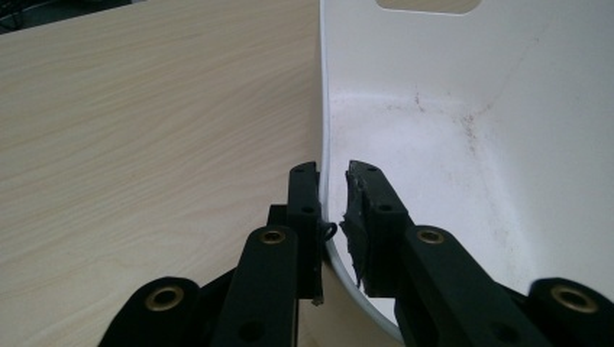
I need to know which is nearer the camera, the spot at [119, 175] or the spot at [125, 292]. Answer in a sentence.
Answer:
The spot at [125, 292] is in front.
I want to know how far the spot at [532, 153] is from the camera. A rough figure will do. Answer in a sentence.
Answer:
Its depth is about 253 mm.
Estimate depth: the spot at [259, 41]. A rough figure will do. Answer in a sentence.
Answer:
It's 379 mm away.
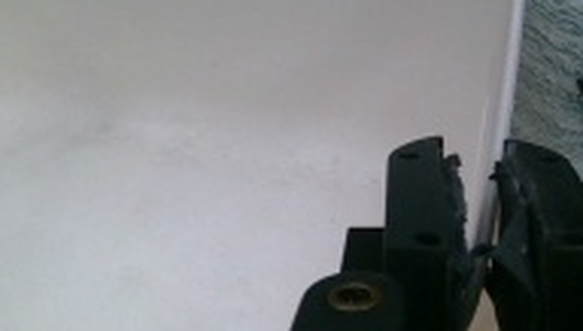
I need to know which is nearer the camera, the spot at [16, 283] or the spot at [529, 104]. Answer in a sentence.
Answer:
The spot at [529, 104] is in front.
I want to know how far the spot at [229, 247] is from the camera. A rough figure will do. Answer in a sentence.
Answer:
Its depth is about 272 mm.
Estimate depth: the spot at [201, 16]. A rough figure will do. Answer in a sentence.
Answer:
It's 272 mm away.
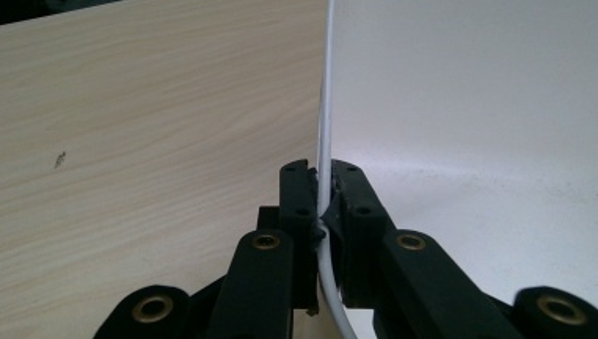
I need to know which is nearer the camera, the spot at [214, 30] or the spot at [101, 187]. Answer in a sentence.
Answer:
The spot at [101, 187] is in front.
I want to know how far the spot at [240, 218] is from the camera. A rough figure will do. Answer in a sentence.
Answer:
Its depth is about 234 mm.
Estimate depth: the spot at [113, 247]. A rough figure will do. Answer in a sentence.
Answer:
It's 219 mm away.
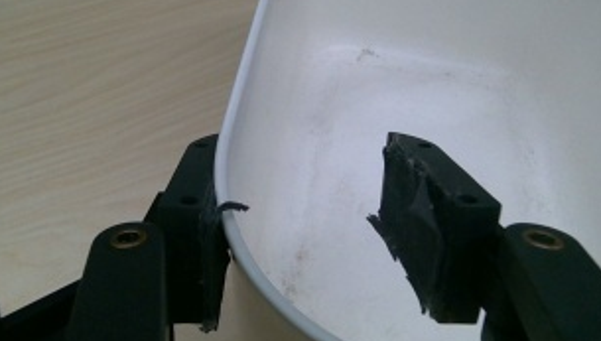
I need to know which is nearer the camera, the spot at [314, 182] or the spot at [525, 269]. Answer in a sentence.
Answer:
The spot at [525, 269] is in front.
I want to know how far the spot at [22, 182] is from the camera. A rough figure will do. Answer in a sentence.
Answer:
Its depth is about 234 mm.
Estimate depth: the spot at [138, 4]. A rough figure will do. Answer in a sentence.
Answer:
It's 332 mm away.
